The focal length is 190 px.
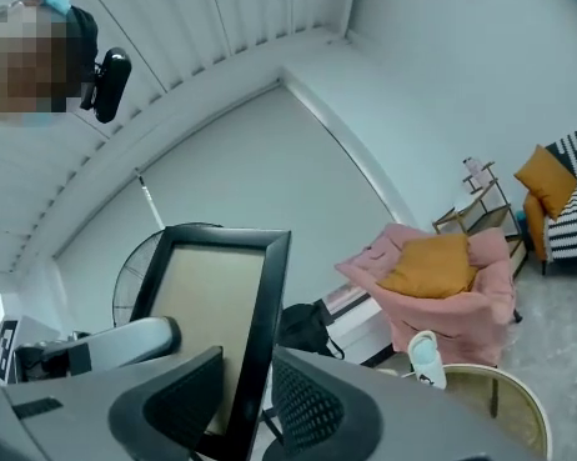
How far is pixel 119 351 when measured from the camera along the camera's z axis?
68mm

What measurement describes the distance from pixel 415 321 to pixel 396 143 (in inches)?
54.40

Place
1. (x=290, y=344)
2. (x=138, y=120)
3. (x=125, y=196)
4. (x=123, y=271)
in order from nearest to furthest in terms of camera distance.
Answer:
(x=123, y=271), (x=290, y=344), (x=138, y=120), (x=125, y=196)

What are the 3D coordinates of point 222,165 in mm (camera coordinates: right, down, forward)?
(-564, -596, 1598)

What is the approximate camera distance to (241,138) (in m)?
1.658

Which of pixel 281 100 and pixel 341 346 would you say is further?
pixel 281 100

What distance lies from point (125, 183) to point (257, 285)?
2284 mm

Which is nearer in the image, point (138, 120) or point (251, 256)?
point (251, 256)

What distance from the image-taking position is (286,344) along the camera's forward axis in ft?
3.786

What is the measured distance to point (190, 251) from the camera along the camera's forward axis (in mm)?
133

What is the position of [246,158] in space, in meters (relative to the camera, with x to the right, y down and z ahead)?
(-0.350, -0.650, 1.619)

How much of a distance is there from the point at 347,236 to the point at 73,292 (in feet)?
10.118

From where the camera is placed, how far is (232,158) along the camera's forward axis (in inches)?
63.58

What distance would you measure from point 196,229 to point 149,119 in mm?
2009

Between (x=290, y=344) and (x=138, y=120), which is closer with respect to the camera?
(x=290, y=344)

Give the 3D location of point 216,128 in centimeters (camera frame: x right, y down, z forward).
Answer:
(-65.6, -102.6, 167.6)

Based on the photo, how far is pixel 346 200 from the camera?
62.21 inches

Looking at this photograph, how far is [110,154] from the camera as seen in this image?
128.4 centimetres

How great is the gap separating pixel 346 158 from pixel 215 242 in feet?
5.755

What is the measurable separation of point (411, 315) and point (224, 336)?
0.865 metres

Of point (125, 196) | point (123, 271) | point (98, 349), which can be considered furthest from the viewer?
point (125, 196)

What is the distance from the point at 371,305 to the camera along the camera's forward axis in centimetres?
137.4

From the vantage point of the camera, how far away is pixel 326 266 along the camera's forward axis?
1474 millimetres
